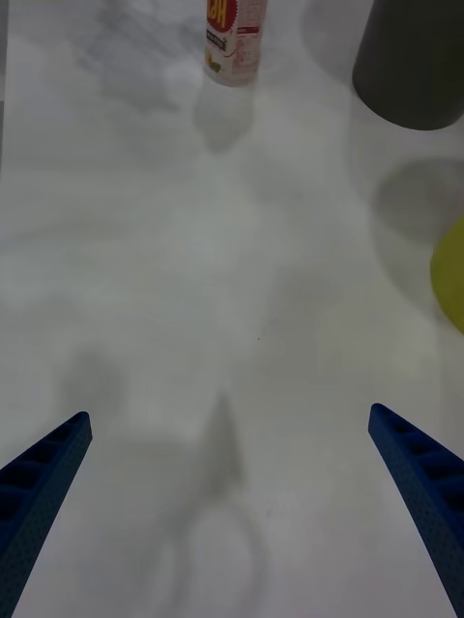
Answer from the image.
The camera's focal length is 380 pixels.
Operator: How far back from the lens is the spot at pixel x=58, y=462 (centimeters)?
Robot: 11.3
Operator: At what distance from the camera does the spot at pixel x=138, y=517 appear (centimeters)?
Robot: 28.1
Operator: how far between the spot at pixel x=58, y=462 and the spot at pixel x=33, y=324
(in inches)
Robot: 9.7
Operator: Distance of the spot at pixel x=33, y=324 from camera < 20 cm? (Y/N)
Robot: N
